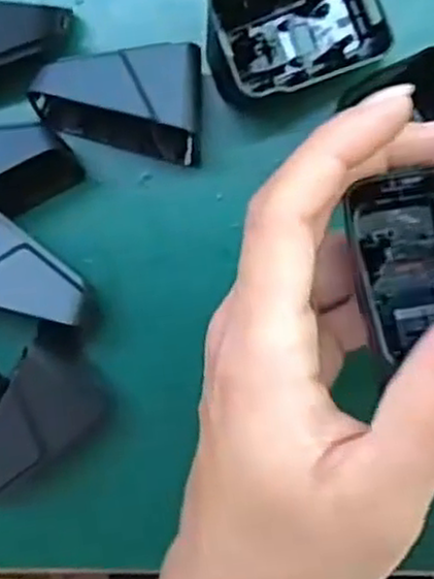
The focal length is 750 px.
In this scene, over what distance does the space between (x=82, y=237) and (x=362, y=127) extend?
15.1 centimetres

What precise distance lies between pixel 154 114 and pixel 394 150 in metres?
0.088

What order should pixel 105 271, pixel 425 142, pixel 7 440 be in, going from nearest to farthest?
pixel 425 142, pixel 7 440, pixel 105 271

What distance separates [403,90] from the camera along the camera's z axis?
19.7 centimetres

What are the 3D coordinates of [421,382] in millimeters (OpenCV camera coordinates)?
(47, 21, 185)

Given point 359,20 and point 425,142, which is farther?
point 359,20

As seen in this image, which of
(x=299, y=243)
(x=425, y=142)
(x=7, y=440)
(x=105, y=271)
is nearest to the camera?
(x=299, y=243)

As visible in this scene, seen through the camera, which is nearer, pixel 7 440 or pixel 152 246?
pixel 7 440

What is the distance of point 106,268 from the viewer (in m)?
0.314

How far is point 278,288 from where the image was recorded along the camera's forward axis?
194 mm

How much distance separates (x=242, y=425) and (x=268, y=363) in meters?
0.019

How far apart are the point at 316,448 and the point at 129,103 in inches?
5.44

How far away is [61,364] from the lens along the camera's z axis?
0.285 meters

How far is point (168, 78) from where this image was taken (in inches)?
10.65

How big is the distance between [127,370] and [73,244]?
0.057 metres

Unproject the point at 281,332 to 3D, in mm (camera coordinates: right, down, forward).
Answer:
(16, 10, 195)

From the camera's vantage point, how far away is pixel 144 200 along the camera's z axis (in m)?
0.314

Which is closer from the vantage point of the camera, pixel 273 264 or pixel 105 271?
pixel 273 264

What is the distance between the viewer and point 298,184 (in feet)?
0.626

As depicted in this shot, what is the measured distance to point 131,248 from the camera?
315 millimetres

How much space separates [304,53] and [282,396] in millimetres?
163

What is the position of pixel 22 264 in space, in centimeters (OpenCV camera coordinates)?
(-7.5, -1.0, 27.9)

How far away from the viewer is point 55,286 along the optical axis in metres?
0.279
